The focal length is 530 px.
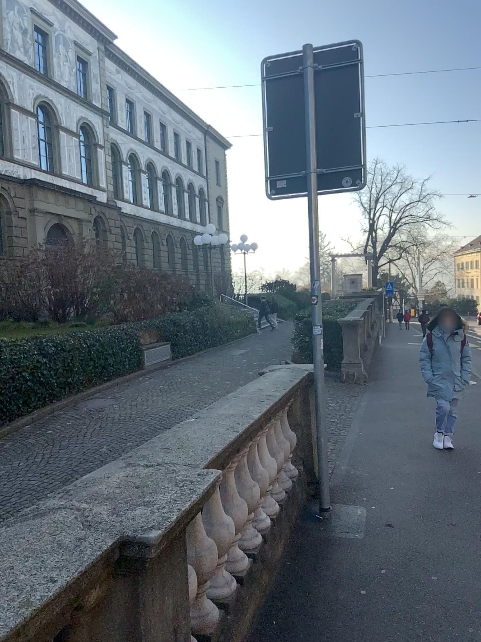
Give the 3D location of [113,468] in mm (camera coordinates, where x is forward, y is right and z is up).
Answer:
(1686, -401, -490)

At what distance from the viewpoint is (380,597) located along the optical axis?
2.88 meters

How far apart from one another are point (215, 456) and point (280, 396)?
1.25 meters

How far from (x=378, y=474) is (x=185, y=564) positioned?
3457 mm

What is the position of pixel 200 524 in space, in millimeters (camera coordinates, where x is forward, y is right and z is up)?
(2232, -164, -880)

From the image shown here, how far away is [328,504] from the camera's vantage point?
4.09 metres

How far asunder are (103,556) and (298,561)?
2.40 m

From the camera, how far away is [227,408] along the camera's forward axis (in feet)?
8.81

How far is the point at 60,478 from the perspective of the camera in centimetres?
162

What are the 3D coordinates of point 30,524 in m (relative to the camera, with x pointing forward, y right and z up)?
(1.27, -0.50, -0.50)

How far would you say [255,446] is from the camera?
306 centimetres

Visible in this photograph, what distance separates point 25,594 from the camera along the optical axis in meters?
1.00

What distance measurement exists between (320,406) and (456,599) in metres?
1.51

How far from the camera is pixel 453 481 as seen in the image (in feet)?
15.3

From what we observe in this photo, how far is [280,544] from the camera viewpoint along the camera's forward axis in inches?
135

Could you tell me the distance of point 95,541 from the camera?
3.91ft
